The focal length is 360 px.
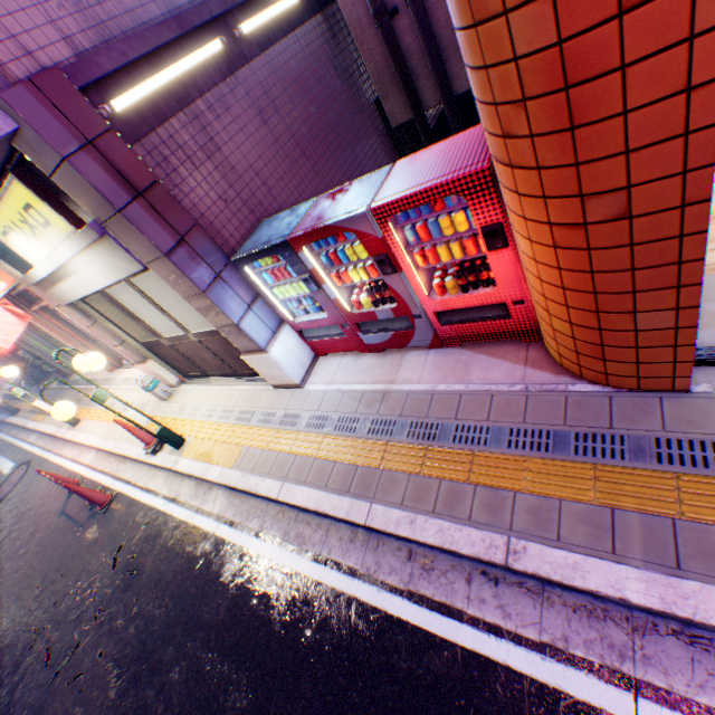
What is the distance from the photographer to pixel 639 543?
250 centimetres

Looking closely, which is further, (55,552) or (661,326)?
(55,552)

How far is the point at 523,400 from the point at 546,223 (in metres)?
1.86

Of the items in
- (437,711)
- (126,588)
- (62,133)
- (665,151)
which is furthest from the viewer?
(126,588)

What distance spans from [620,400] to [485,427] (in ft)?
3.87

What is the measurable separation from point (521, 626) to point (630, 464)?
59.3 inches

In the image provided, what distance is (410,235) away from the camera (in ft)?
11.9

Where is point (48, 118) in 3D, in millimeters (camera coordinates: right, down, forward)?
(-2901, -2240, 3357)

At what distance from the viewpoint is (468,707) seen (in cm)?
257

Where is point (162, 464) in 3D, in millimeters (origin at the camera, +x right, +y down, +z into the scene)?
(-3483, 1906, 6387)

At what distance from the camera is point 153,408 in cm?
810

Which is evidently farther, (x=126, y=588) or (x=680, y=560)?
(x=126, y=588)

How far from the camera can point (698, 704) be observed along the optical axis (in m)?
2.09

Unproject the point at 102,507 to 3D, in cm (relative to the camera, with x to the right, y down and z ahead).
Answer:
(-486, 286, 681)

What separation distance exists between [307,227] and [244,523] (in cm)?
387

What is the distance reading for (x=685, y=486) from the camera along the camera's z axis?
2.57 metres

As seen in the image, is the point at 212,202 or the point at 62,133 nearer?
the point at 62,133

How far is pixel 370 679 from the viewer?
9.76ft

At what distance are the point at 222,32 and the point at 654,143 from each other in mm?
5846

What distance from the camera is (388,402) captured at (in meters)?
4.55

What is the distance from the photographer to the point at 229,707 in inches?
134

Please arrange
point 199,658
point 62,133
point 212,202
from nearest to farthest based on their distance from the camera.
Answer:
point 62,133
point 199,658
point 212,202

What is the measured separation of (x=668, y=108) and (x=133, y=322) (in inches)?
326
